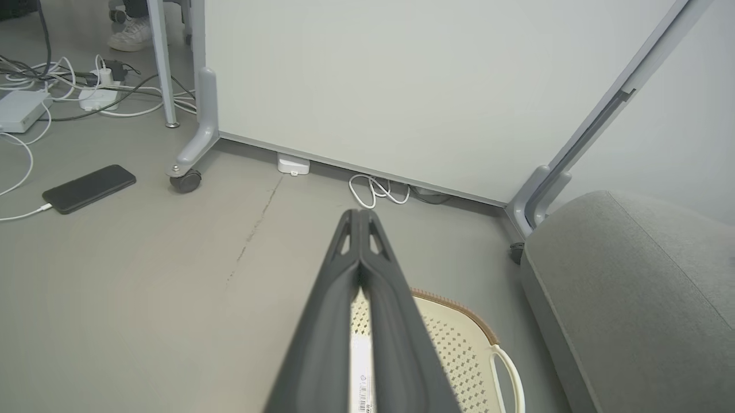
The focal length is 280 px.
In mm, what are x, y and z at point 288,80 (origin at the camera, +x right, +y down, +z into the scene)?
(-191, -287, 672)

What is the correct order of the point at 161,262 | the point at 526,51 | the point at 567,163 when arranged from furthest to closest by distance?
the point at 567,163 > the point at 526,51 > the point at 161,262

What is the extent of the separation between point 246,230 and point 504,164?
2.354ft

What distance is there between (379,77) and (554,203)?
702 mm

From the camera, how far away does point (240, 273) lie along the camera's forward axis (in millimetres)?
556

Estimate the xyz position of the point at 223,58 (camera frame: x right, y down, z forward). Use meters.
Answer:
(-0.338, -0.328, 0.645)

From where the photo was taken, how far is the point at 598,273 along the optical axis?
0.48 metres

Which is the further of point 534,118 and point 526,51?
point 534,118

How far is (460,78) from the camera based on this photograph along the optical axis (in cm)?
66.1

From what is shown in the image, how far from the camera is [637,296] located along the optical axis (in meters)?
0.41

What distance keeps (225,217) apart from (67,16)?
1.69m

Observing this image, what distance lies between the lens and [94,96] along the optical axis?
32.32 inches

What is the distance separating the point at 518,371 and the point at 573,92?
65.8cm

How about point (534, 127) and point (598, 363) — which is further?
point (534, 127)

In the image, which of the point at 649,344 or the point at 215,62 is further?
the point at 215,62

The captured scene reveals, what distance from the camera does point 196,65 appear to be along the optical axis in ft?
2.15

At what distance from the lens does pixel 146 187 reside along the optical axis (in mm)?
649

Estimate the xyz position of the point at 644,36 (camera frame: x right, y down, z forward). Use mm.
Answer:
(619, -363, 589)

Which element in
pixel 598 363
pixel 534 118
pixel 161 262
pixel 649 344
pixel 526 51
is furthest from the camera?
pixel 534 118

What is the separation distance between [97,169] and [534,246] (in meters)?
1.06

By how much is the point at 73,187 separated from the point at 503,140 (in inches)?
40.81

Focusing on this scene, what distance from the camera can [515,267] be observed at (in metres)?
0.81

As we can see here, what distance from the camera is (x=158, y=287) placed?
0.49 meters
